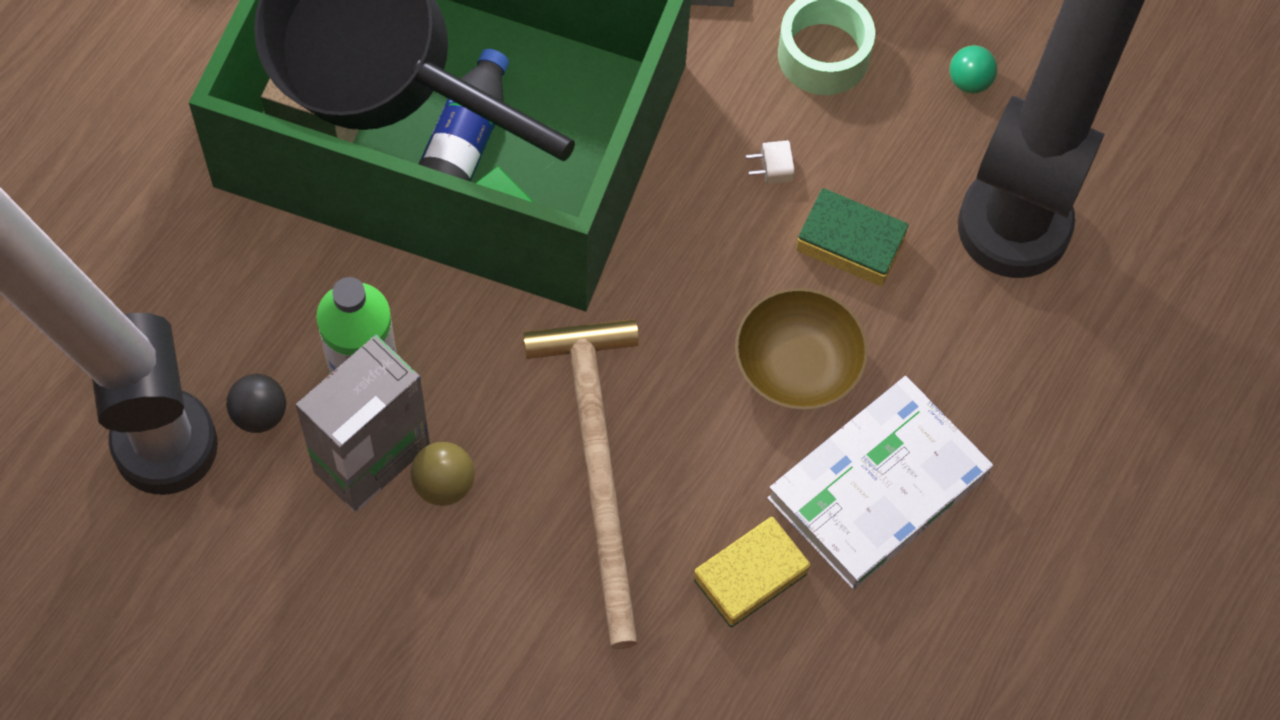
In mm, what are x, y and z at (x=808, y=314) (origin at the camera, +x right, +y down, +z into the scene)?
(166, -45, 2366)

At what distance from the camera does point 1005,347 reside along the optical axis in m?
2.37

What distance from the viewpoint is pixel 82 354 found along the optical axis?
2018mm

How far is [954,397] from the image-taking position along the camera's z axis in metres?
2.35

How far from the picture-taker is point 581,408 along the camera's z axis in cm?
230.9

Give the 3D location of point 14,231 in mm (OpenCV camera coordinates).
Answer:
(-478, -98, 1834)

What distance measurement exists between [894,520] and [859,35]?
1.763 ft

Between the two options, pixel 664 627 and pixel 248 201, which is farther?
pixel 248 201

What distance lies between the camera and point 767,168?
2.41m

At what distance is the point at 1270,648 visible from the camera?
225.1 cm

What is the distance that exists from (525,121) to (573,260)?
150 mm

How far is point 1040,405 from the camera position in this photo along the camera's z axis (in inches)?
92.34

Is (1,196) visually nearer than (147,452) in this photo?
Yes

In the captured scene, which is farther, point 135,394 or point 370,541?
point 370,541

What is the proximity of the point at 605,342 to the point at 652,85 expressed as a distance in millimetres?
253

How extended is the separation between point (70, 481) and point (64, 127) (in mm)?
387

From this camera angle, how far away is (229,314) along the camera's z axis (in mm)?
2362
